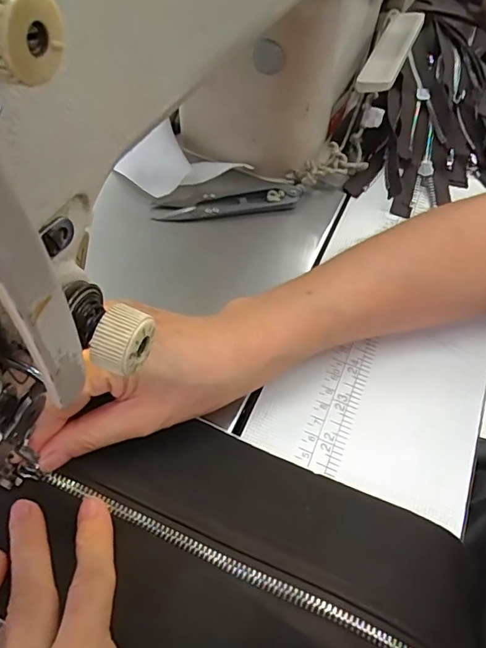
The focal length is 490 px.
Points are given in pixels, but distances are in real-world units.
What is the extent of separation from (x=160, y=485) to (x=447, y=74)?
0.40 m

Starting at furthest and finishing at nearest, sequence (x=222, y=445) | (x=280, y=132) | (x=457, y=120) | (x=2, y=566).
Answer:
(x=457, y=120) > (x=280, y=132) > (x=222, y=445) > (x=2, y=566)

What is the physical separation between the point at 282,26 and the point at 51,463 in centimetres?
26.4

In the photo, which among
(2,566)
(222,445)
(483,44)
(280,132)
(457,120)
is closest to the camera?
(2,566)

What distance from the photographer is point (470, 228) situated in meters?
0.27

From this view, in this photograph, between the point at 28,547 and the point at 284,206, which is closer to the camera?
the point at 28,547

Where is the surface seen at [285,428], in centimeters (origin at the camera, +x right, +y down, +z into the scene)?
(2.3, 5.6, 26.4)

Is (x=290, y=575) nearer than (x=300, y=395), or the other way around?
(x=290, y=575)

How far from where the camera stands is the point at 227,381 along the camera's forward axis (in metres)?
0.23

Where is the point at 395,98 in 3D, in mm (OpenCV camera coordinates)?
(128, -190, 409)

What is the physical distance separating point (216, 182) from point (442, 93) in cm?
20.7

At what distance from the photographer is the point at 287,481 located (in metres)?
0.24

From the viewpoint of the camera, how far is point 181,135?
37.5 centimetres

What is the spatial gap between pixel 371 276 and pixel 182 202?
151 millimetres

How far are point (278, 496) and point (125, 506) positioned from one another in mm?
74

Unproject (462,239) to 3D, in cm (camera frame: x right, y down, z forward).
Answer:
(12.3, -4.7, 27.3)

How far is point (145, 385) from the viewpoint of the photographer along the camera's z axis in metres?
0.22

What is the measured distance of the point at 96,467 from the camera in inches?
9.54

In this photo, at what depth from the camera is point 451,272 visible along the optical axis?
10.77 inches

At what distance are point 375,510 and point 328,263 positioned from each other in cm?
13.2

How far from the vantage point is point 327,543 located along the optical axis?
0.23 m

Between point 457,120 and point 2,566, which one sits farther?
point 457,120

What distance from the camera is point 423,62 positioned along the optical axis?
43.7 centimetres
